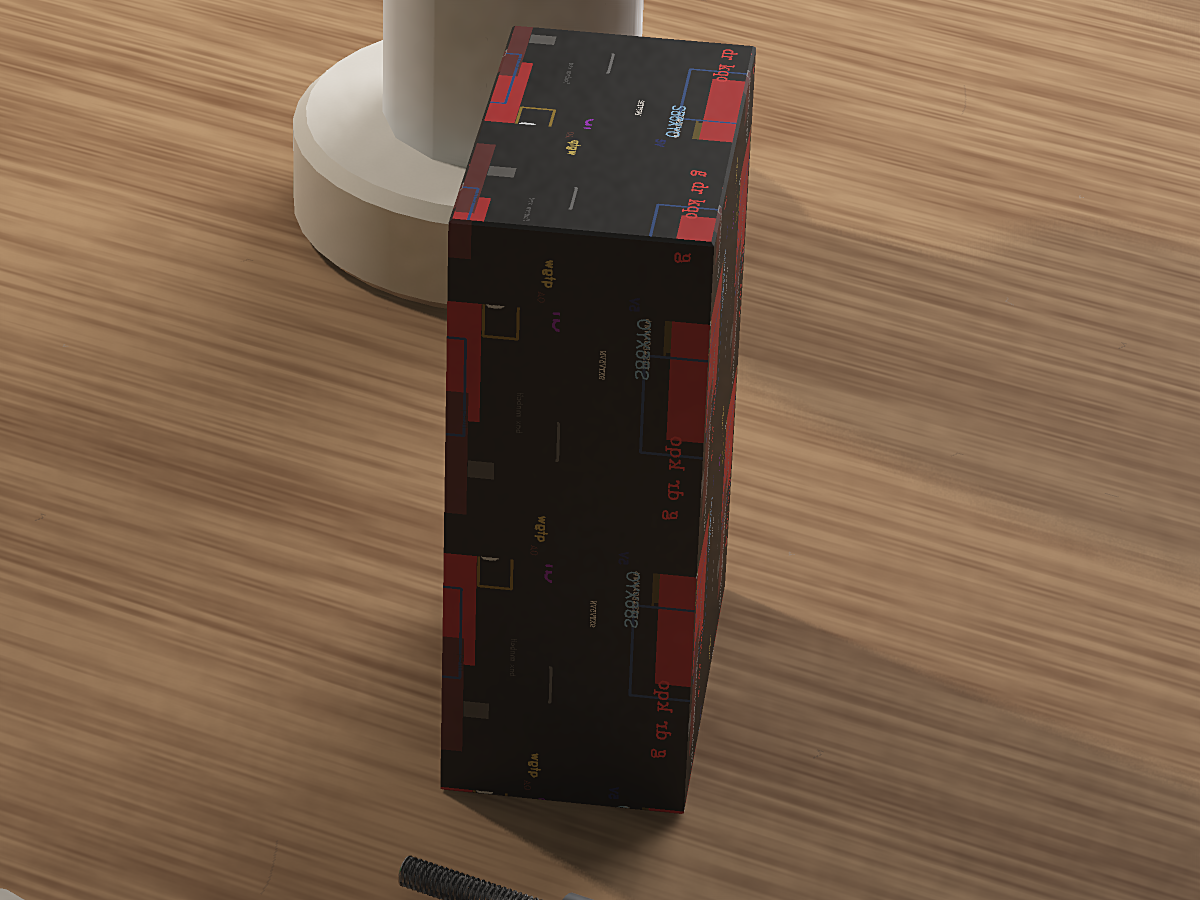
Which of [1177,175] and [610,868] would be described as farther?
[1177,175]

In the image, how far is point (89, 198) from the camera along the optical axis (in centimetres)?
127.7

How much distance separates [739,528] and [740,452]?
0.039 m

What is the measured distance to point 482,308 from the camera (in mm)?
950

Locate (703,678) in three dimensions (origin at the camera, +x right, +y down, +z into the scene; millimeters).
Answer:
(26, 58, 1048)

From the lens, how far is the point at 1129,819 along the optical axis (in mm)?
1024

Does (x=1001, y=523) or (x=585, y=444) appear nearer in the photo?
(x=585, y=444)

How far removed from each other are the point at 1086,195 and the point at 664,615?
360mm

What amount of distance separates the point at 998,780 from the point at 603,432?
0.151 m

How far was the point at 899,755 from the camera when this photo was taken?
3.425 feet

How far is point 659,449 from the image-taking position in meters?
0.964

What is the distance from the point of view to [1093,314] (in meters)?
1.236

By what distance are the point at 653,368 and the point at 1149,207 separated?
381mm

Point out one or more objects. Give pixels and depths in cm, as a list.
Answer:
- box (592, 415): 96.1 cm

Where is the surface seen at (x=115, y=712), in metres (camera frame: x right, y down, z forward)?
(-0.123, 0.067, 1.049)

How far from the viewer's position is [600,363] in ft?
3.129

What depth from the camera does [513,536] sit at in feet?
3.222

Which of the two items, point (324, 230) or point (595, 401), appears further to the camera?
point (324, 230)
